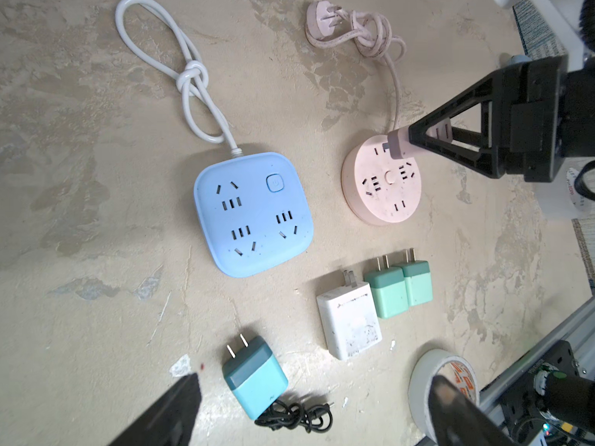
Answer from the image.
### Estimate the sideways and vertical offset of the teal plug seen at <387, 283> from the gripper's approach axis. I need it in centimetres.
right: 8.3; down: 10.7

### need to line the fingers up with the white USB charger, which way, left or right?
right

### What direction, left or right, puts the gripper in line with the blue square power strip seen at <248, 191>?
left

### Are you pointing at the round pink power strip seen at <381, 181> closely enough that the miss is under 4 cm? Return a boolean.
False

